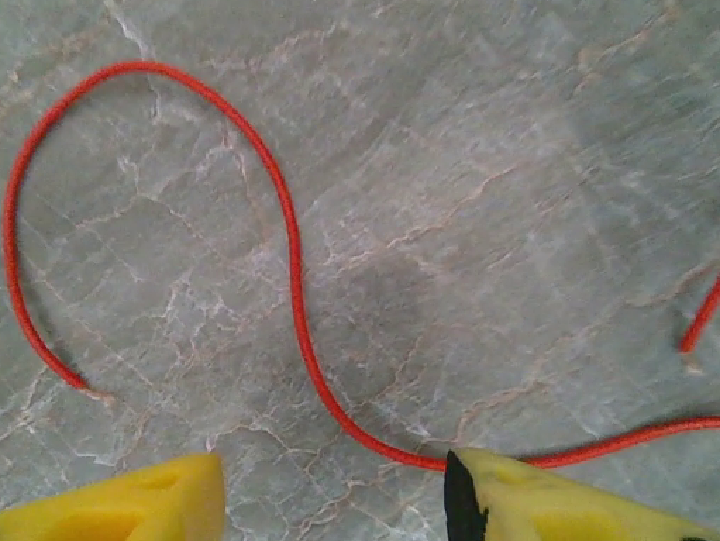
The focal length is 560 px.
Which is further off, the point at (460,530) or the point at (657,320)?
the point at (657,320)
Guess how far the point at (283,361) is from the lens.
around 16.5 centimetres
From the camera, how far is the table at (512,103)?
around 16.9 centimetres
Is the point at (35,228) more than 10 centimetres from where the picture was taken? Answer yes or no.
yes
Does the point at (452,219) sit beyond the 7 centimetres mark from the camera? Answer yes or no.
yes
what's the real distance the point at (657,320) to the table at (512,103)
around 7.6 centimetres
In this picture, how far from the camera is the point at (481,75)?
around 17.0 centimetres
